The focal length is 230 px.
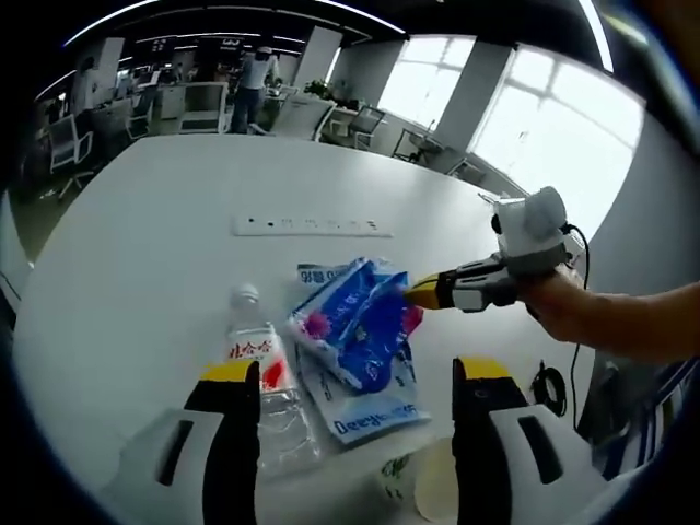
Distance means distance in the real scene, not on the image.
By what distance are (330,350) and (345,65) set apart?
6.55m

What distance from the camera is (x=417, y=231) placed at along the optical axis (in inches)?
19.74

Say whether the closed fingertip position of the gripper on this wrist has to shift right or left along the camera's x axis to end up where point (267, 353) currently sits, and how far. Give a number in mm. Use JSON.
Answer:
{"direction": "left", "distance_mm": 64}

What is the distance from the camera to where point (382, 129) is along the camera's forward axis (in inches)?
120.17

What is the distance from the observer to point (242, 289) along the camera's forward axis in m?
0.20

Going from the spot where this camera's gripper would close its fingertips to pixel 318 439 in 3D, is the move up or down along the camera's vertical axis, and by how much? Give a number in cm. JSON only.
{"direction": "down", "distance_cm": 10.6}

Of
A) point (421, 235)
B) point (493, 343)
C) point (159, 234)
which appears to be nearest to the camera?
point (159, 234)

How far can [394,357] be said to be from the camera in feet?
0.79

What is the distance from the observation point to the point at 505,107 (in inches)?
68.93

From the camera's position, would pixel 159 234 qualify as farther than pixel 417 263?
No

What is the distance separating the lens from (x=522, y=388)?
25.4 centimetres

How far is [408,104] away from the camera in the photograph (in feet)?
10.06

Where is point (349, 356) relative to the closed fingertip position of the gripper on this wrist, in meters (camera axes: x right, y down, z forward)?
(-0.004, 0.039, 0.080)

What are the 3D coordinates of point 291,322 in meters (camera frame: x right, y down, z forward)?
(-0.061, 0.058, 0.206)

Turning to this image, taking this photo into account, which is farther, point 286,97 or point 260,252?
point 286,97

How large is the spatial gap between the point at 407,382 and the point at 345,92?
242.82 inches

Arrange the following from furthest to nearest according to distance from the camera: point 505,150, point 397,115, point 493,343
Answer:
1. point 397,115
2. point 505,150
3. point 493,343

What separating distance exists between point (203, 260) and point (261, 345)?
6.80 inches

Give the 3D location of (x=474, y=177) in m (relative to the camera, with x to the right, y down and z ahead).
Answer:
(1.236, -0.873, 2.086)

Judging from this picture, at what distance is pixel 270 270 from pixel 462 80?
329.4cm

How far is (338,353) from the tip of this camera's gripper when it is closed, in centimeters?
8.1

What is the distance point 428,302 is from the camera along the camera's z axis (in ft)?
0.77

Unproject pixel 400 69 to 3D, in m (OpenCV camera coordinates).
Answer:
(0.806, -3.463, 3.052)

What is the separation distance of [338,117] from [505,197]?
8.151 ft

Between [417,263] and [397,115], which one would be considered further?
[397,115]

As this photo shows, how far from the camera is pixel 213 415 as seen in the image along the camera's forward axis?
2.23 inches

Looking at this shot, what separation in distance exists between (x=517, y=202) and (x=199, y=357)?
336mm
